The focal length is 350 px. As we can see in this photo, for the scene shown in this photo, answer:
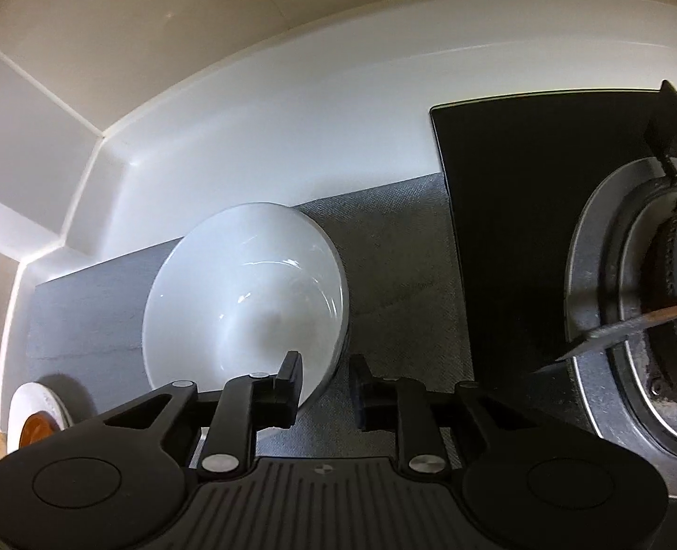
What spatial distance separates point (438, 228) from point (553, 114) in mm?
130

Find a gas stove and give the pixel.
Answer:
(657,331)

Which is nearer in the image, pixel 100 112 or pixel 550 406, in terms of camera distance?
pixel 550 406

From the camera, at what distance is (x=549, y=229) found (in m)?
0.175

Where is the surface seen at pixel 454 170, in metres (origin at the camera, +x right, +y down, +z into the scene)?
(0.075, -0.067, 0.210)

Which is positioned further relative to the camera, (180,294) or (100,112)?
(100,112)

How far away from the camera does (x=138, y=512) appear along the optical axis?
38mm

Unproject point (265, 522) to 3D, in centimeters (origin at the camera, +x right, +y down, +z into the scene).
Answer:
(-1.0, 3.6, 4.1)

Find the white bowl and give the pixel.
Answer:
[244,303]

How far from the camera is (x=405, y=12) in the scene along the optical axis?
22.5cm

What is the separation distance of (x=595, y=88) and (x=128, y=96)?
44.6 centimetres

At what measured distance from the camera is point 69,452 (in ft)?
0.150

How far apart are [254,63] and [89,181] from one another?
0.774 feet

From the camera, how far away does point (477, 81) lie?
23.0 cm

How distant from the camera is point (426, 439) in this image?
0.216 feet

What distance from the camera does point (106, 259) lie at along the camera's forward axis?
326 millimetres

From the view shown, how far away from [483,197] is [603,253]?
0.080 m

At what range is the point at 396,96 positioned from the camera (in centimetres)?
25.3

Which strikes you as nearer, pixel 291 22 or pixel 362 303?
pixel 362 303
